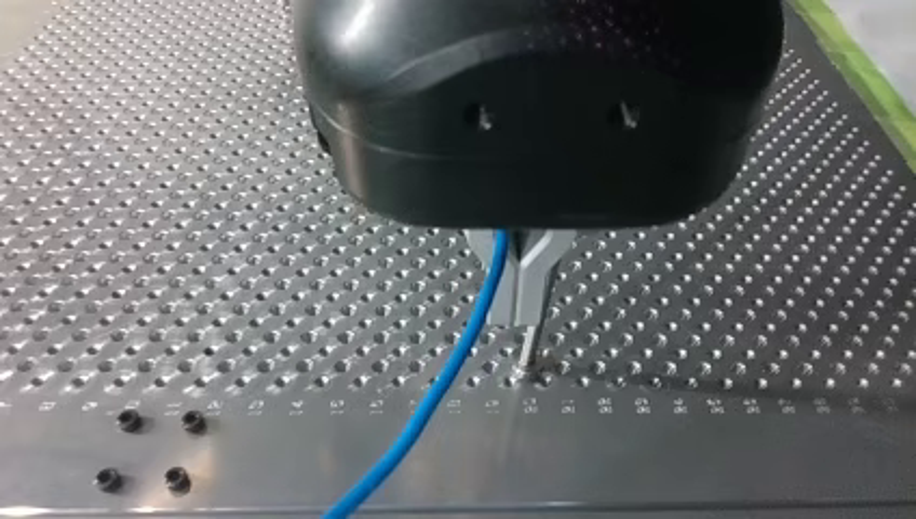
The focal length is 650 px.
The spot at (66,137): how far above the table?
About 0.0 centimetres.
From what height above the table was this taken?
About 28.9 centimetres.
